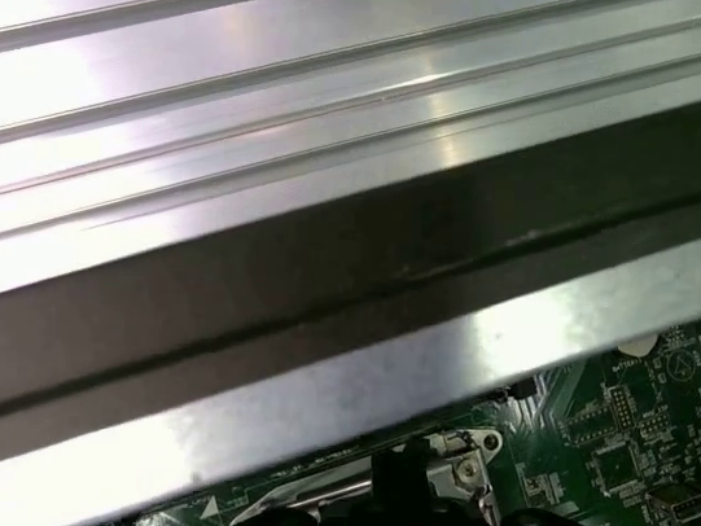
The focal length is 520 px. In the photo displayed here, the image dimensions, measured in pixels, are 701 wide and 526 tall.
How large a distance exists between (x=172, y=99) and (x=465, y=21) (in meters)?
0.132

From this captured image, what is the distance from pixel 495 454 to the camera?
0.191 metres

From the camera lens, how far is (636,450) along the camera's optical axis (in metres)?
0.197

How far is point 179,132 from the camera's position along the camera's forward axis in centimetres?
21.5

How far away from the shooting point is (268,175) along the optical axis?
222 millimetres

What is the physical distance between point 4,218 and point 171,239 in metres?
0.064

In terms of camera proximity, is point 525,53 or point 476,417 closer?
point 476,417

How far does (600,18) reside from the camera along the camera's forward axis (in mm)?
236

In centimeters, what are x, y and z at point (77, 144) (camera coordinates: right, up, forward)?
(-11.1, 4.8, 21.1)

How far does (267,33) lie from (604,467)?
0.738 ft

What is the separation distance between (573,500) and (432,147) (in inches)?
6.15

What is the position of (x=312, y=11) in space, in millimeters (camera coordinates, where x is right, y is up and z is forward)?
(-16, 109, 224)

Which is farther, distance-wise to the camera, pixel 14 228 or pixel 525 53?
pixel 525 53

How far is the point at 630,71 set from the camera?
0.237m

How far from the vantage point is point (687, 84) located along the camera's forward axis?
24.0 cm

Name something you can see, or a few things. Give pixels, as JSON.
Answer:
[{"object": "case wall", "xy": [342, 302]}]

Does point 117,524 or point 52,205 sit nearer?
point 117,524

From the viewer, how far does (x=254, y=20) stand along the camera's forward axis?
0.726ft
